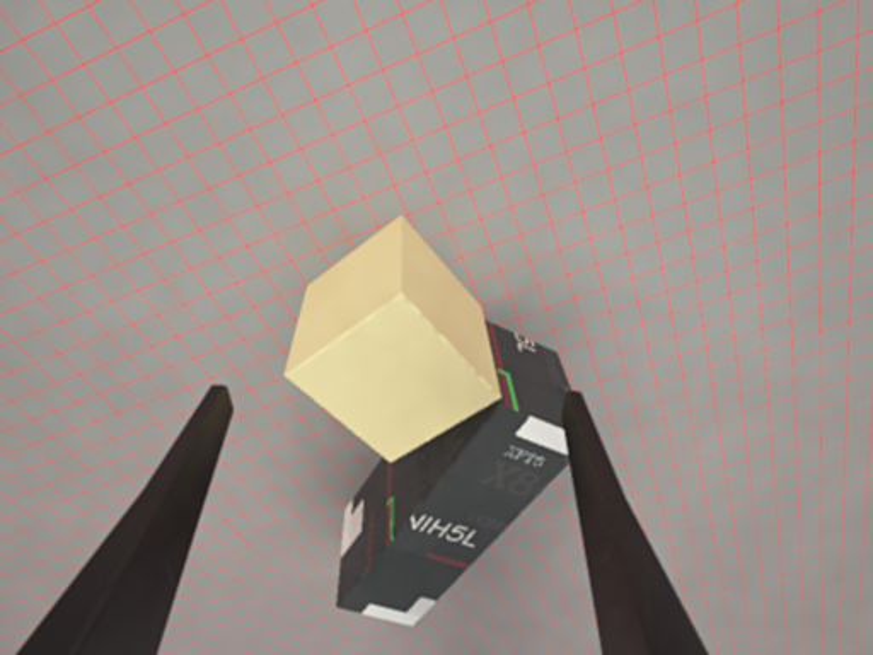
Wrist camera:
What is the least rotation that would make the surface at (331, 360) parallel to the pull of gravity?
90 deg
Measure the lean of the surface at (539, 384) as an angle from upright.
0 deg
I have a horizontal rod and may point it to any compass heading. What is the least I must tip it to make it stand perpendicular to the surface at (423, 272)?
0 deg
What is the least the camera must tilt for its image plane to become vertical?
56 deg
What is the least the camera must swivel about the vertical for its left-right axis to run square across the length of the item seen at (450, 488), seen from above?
34 deg
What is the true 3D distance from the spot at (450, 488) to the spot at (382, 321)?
3.3 inches
